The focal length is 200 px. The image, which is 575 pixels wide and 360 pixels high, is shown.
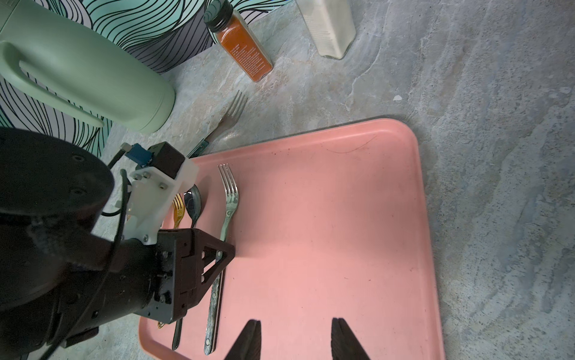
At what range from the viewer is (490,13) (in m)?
0.20

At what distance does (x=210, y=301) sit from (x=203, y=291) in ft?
0.21

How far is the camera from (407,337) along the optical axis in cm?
16.7

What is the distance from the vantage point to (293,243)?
227 millimetres

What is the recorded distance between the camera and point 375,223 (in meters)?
0.19

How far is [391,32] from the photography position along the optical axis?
24.4 centimetres

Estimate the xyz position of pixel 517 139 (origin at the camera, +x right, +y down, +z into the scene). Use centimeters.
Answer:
(18.1, -2.9, 16.1)

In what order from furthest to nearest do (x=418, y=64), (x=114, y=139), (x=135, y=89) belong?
(x=114, y=139), (x=135, y=89), (x=418, y=64)

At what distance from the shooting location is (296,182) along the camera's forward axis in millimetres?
238

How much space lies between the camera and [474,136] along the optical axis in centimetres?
17.4

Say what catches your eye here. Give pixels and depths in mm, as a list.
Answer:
- pink tray [341,218]: 207 mm
- orange spice jar [246,52]: 297 mm
- white jar [329,27]: 236 mm
- green pitcher [86,72]: 350 mm

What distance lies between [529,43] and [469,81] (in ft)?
0.16

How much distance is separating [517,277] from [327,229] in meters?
0.14

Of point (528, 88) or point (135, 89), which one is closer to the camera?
point (528, 88)

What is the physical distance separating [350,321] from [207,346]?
19.1cm

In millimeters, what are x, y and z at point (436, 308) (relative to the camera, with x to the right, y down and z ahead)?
(115, 96, 159)

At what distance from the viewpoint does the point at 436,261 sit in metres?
0.17

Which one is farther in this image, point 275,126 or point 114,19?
point 114,19
